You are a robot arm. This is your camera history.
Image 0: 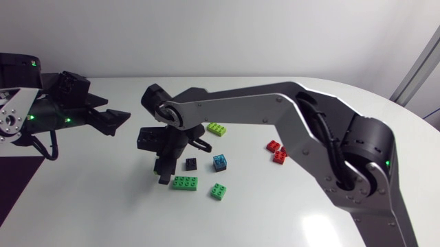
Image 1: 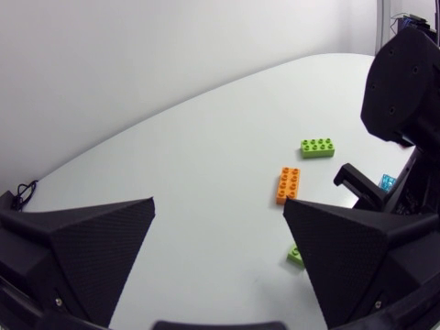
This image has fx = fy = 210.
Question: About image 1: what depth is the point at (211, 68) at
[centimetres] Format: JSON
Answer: {"value_cm": 61.6}

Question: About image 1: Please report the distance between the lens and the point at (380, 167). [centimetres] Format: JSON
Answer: {"value_cm": 31.1}

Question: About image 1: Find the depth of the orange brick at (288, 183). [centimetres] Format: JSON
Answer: {"value_cm": 31.9}

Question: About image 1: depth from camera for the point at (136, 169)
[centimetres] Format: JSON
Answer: {"value_cm": 44.4}

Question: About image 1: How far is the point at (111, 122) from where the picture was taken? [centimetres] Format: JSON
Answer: {"value_cm": 55.6}

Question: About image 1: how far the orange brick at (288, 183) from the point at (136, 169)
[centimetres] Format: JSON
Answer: {"value_cm": 32.3}

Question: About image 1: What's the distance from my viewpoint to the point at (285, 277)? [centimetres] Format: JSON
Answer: {"value_cm": 23.7}

